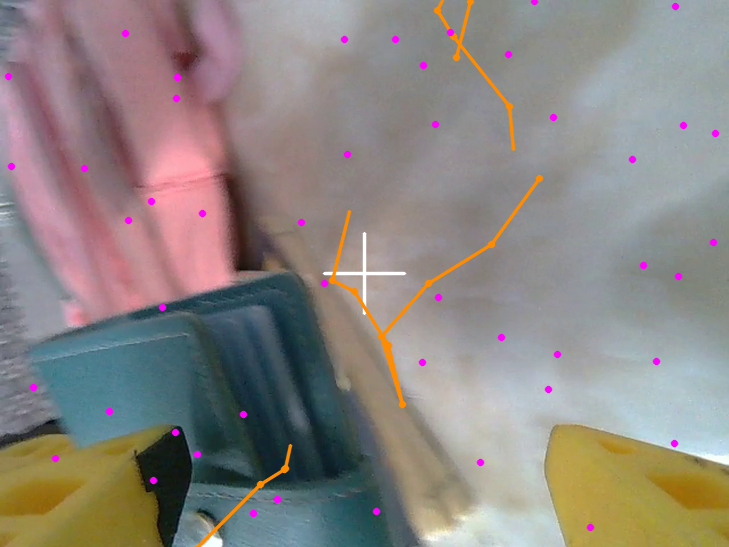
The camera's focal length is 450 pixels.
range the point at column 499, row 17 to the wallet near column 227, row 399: 5 in
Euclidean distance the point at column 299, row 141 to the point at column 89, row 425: 6 in
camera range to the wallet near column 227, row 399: 4 in
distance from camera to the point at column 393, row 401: 8 in
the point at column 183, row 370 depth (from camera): 4 in
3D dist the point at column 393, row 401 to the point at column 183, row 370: 5 in
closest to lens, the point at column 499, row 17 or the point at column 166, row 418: The point at column 166, row 418
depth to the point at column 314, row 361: 4 in
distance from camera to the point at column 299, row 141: 9 in
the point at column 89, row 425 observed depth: 4 in
